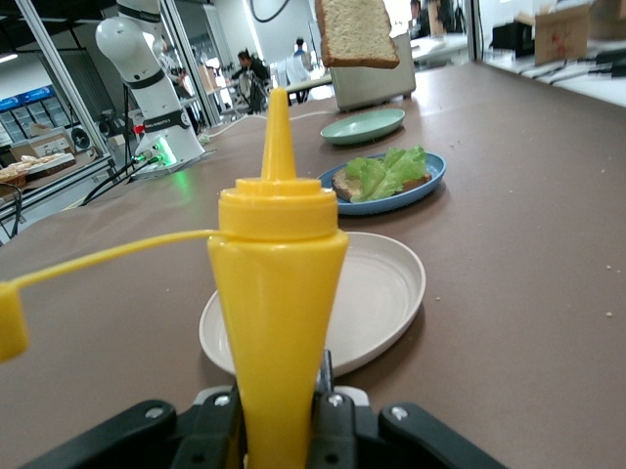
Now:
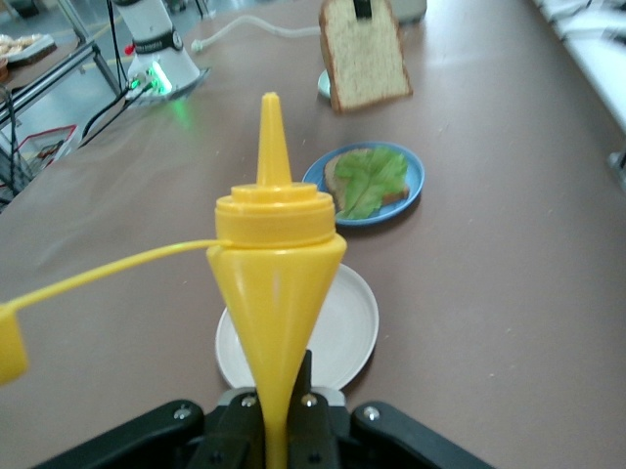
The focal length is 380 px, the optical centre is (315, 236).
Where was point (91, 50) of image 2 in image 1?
[106, 163]
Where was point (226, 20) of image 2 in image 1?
[231, 122]
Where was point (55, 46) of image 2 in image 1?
[74, 162]
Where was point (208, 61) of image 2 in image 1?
[214, 147]
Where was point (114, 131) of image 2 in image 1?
[114, 197]
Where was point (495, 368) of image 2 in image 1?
[609, 304]
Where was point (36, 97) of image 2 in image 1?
[46, 198]
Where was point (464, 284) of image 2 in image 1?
[524, 236]
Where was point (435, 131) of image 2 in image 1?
[446, 145]
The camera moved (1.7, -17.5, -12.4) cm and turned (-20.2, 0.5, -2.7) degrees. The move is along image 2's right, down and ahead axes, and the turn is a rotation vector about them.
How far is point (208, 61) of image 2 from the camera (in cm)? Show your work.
Match in image 1: (214, 147)
Lens distortion: small
Without the rotation = (214, 147) rotated by (20.2, -0.5, 2.7) degrees = (202, -21)
Parallax in y = -21 - 61 = -82 px
Pixels from centre = -21 - 236 = -257 px
Depth = (focal length × move down - pixels from centre × move ahead) / parallax = (380 × (-17.5) - (-257) × (-12.4)) / (-82) = (-6650 - 3186.8) / (-82) = -9836.8 / (-82) = 120.0 cm
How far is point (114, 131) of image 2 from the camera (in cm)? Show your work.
Match in image 1: (114, 197)
Lens distortion: small
Without the rotation = (114, 197) rotated by (20.2, -0.5, 2.7) degrees = (92, 38)
Parallax in y = 38 - 131 = -93 px
Pixels from centre = 38 - 236 = -198 px
Depth = (focal length × move down - pixels from centre × move ahead) / parallax = (380 × (-17.5) - (-198) × (-12.4)) / (-93) = (-6650 - 2455.2) / (-93) = -9105.2 / (-93) = 97.9 cm
